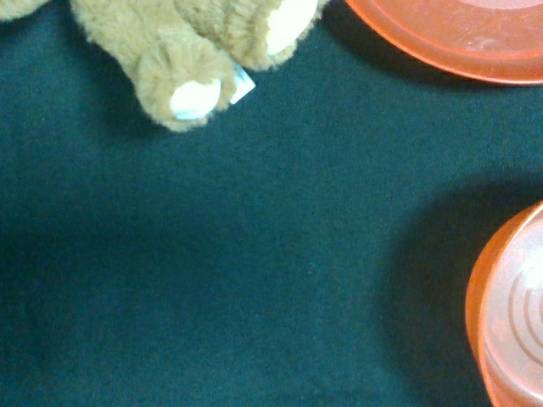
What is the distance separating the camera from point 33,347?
0.752ft

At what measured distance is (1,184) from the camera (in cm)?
22.8

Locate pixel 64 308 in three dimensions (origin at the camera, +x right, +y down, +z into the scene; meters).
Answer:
(-0.091, 0.046, 0.229)

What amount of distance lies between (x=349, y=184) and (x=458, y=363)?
0.092 meters

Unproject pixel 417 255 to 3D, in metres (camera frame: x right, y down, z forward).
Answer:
(0.064, 0.023, 0.227)

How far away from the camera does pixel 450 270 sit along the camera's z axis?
0.746 feet

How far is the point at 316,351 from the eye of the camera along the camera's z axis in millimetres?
228

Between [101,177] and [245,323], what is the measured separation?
90 millimetres

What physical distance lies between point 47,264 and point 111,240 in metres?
0.030

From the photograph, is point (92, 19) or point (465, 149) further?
point (465, 149)

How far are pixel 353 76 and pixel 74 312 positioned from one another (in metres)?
0.161

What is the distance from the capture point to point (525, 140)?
22.6cm

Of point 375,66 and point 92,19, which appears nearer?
point 92,19

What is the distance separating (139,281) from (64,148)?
6.7 centimetres

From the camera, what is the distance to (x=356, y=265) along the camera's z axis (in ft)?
0.747

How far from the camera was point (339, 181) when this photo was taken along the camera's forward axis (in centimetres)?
22.7

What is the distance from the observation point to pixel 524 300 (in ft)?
0.742

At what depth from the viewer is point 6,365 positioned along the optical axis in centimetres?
22.9

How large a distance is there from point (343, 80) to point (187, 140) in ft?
0.240

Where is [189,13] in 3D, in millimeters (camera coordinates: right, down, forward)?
(-28, -66, 178)

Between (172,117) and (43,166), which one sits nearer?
(172,117)
